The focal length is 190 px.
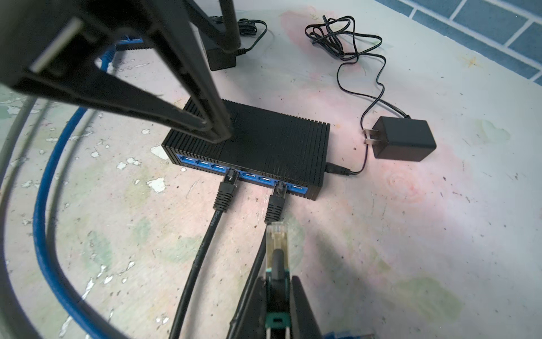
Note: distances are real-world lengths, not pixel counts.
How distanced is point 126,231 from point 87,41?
0.141 m

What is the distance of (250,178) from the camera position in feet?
0.571

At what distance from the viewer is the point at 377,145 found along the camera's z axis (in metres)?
0.203

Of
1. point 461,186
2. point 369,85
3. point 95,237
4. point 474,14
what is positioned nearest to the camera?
point 95,237

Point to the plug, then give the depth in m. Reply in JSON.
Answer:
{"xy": [277, 237], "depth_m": 0.099}

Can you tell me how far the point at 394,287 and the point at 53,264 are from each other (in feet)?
0.863

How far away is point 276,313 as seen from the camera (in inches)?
2.76

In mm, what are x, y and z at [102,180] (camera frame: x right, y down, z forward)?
(-159, 2, 174)

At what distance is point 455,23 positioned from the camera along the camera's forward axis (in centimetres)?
33.4

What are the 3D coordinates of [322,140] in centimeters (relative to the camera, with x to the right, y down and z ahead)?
(4.3, -3.1, 17.6)

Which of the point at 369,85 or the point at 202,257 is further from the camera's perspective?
the point at 369,85

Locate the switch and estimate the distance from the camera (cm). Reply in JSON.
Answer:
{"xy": [264, 138], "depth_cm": 17.4}

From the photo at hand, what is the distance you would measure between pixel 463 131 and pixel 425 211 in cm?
13.0

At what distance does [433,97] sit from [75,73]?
0.347m

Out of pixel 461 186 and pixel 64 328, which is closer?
pixel 64 328

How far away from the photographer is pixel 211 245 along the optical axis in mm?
156

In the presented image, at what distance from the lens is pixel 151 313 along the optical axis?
13.4 centimetres

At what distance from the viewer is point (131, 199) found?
0.168 m

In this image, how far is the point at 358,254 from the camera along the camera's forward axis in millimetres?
161
